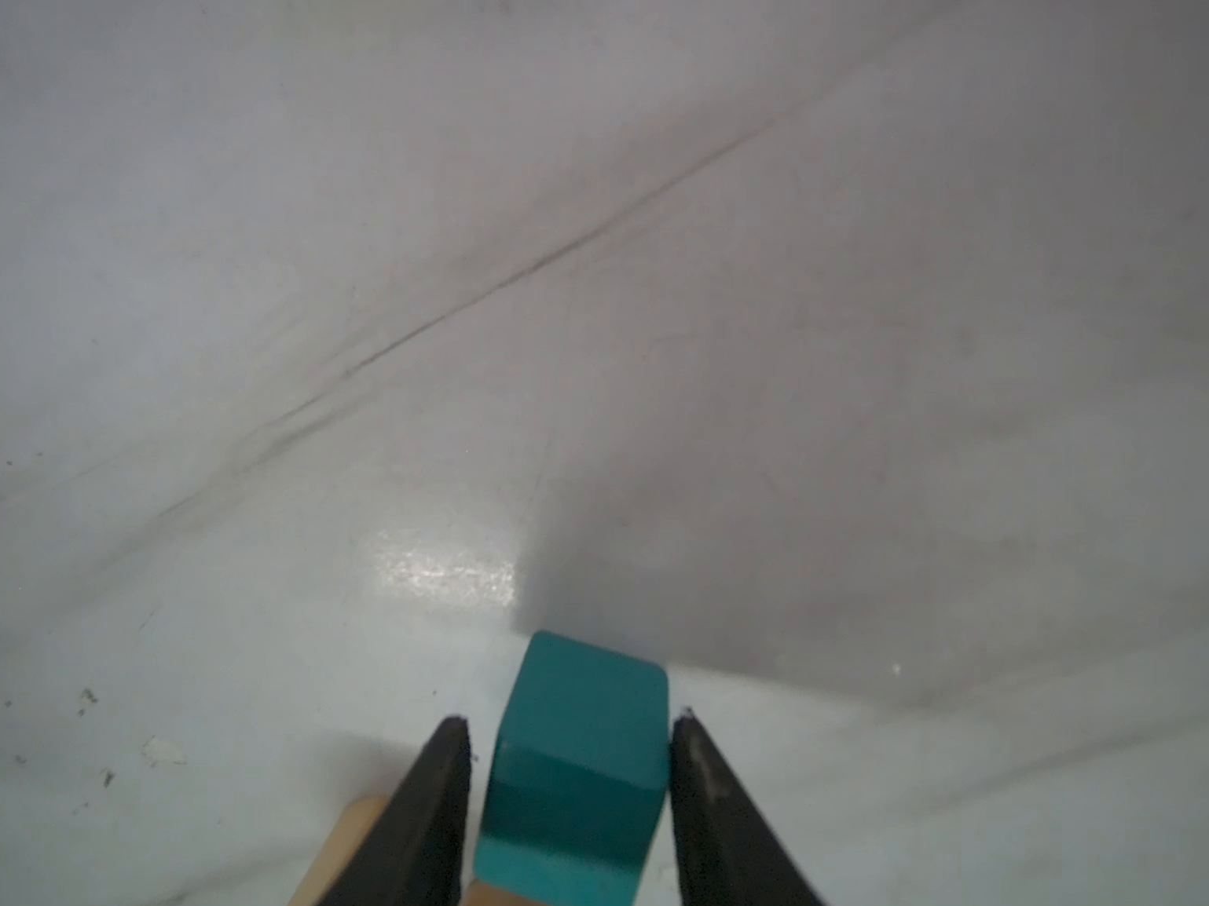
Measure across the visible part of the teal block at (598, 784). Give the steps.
Real span ≈ 2.7 cm
Edges: (495, 754), (662, 803)
Span in pixels = √((662 − 495)² + (803 − 754)²) = 174 px
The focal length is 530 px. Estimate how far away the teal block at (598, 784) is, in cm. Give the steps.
Distance = focal length × real span / span in pixels = 530 × 2.7 / 174 = 8.2 cm
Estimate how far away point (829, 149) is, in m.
0.085
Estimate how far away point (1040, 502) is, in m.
0.093
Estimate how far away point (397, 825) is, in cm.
6.8
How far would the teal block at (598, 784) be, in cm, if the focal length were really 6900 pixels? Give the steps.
Distance = focal length × real span / span in pixels = 6900 × 2.7 / 174 = 107.1 cm
